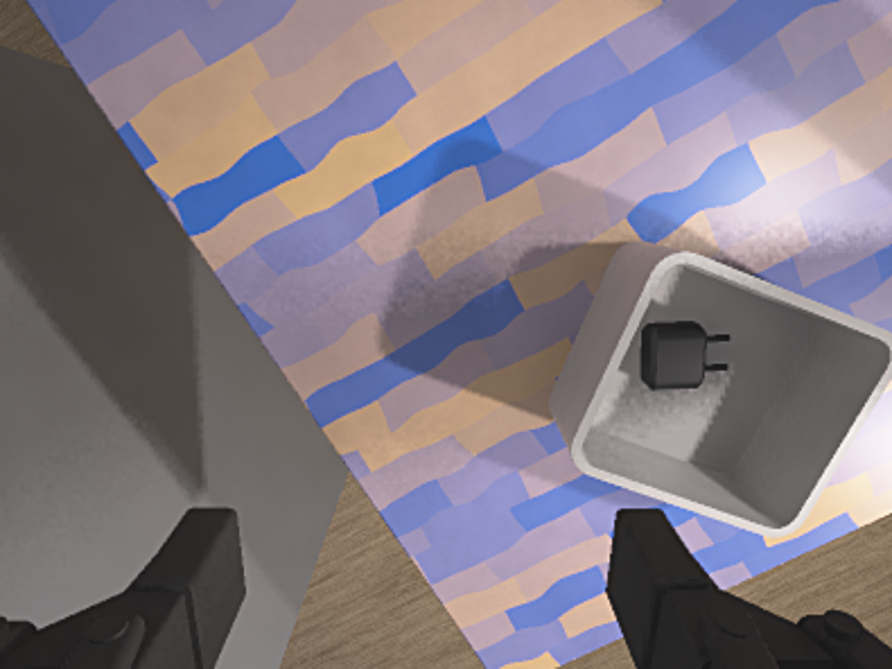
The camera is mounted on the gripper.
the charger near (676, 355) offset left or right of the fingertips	right by 5.8 inches
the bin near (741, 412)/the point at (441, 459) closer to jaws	the point at (441, 459)
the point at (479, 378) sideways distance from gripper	right by 1.2 inches
